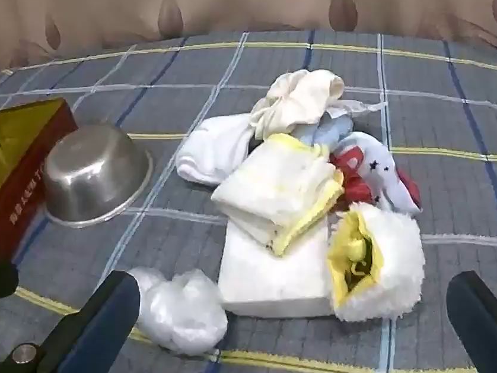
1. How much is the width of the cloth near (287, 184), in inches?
3 inches
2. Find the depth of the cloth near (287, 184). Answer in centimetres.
24 centimetres
